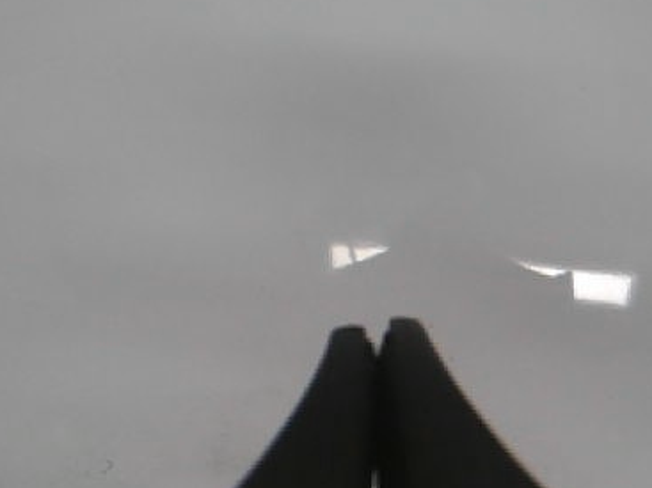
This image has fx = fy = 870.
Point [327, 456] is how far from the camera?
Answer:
8.4 cm
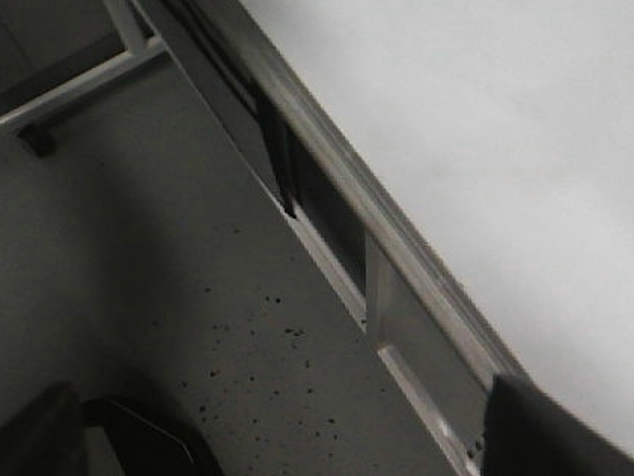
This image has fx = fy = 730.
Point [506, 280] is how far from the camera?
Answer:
29.1 cm
